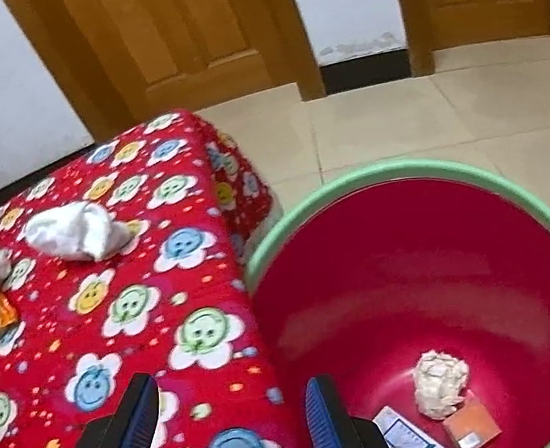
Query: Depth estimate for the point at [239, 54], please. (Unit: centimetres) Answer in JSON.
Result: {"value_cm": 162.9}
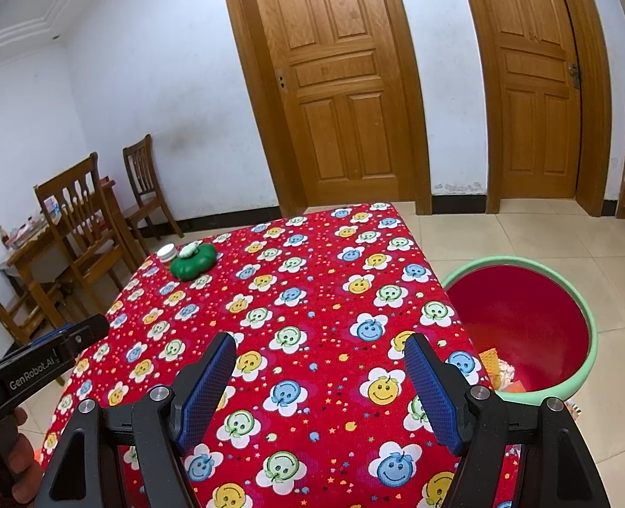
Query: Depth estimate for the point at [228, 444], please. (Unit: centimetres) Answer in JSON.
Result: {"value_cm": 19.2}
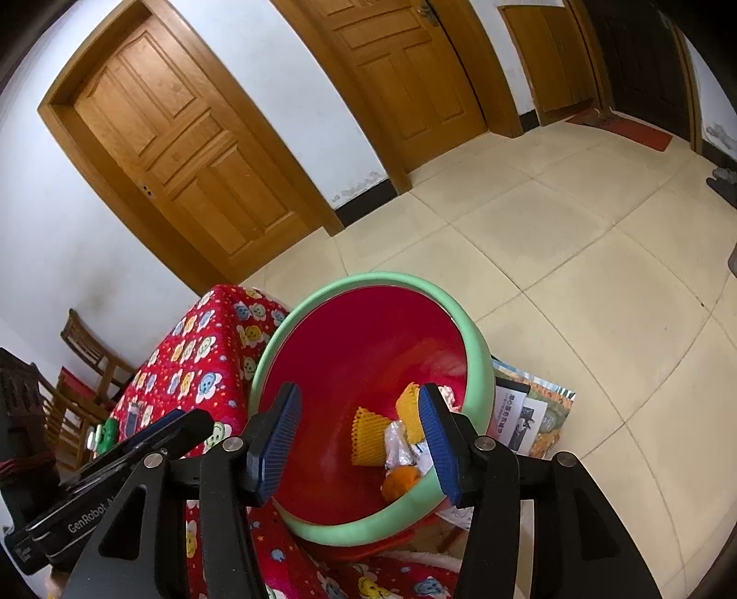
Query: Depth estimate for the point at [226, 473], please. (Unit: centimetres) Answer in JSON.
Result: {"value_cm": 6.4}
